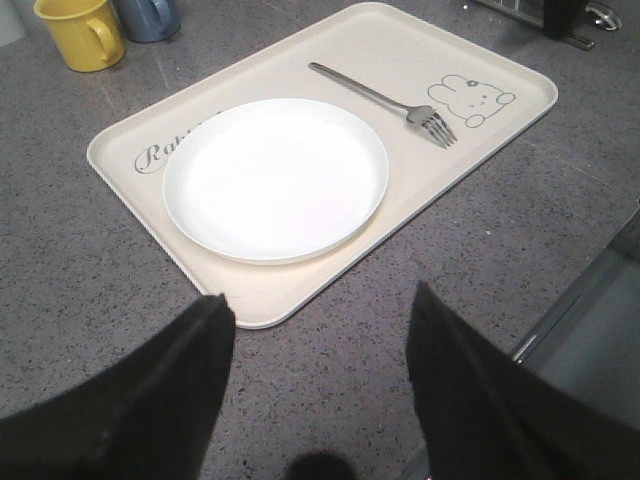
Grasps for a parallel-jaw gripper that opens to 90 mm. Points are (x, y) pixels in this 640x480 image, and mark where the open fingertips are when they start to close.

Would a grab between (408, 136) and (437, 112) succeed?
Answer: Yes

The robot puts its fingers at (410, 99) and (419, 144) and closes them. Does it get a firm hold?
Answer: Yes

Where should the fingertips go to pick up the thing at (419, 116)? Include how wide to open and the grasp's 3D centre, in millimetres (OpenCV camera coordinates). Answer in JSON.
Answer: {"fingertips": [[398, 129], [442, 112]], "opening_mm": 47, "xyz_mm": [93, -89, 454]}

